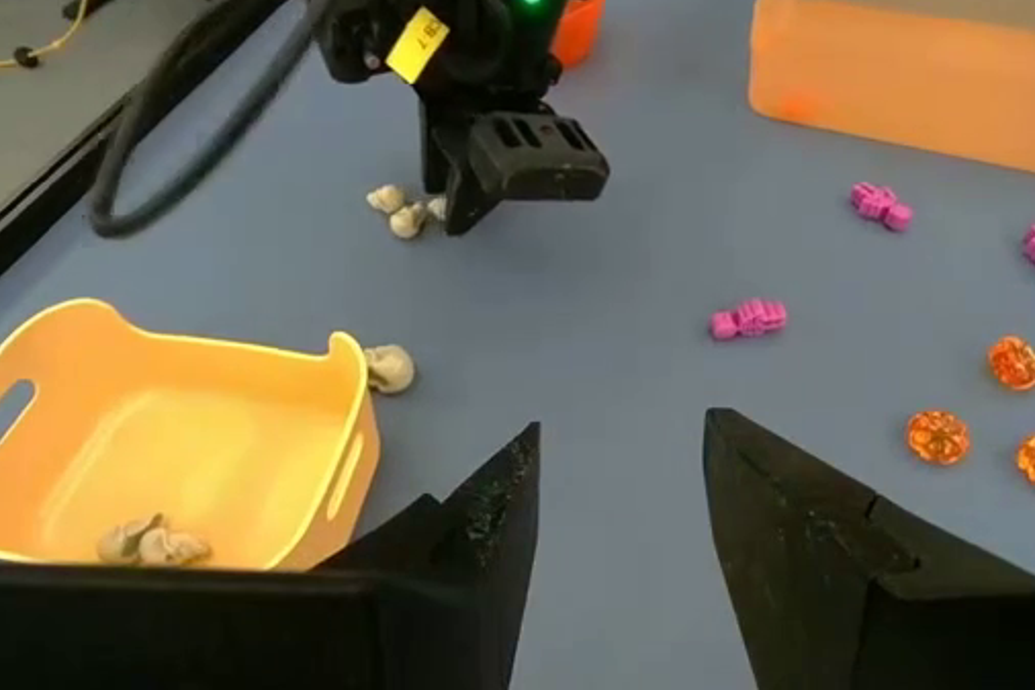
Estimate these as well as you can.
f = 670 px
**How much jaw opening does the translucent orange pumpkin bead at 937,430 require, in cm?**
2.4 centimeters

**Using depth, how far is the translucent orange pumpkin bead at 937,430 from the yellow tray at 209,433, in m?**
0.318 meters

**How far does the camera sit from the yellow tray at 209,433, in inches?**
11.7 inches

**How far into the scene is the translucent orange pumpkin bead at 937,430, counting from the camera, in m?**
0.278 meters

